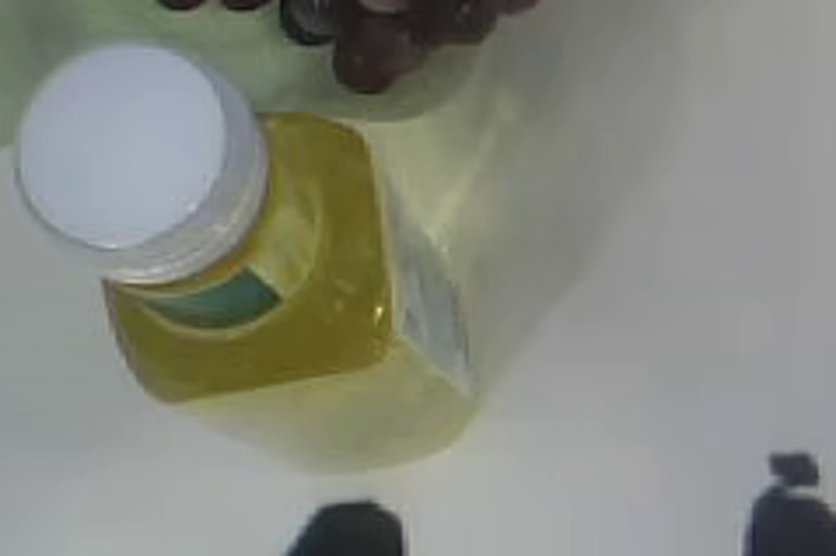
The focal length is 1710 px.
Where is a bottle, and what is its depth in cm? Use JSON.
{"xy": [281, 309], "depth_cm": 34.5}
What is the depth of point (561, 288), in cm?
48.7
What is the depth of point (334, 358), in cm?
35.7
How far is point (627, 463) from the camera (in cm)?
47.0
